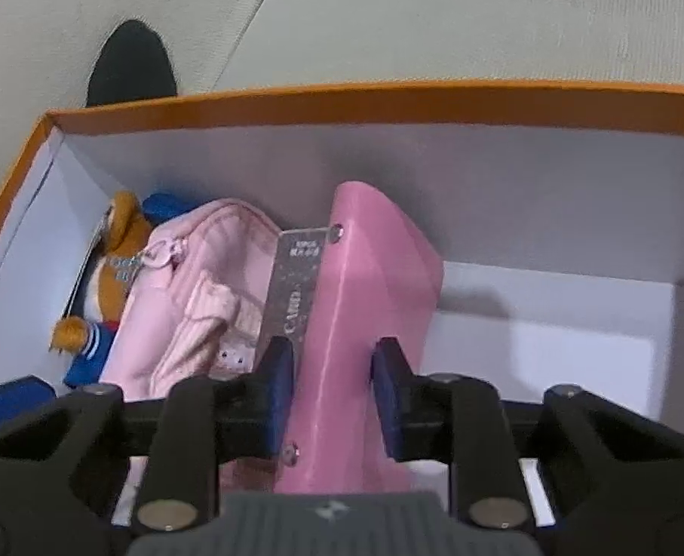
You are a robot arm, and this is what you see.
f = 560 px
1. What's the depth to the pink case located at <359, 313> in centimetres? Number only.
13
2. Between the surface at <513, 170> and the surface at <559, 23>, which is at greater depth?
surface at <559, 23>
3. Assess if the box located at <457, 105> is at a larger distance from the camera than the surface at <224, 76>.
No
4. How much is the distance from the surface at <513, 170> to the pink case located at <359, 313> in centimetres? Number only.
6
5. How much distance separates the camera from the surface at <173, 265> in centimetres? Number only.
18
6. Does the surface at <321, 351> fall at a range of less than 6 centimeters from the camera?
No
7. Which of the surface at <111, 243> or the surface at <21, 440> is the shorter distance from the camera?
surface at <21, 440>
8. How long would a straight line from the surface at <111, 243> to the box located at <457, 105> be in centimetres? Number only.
14
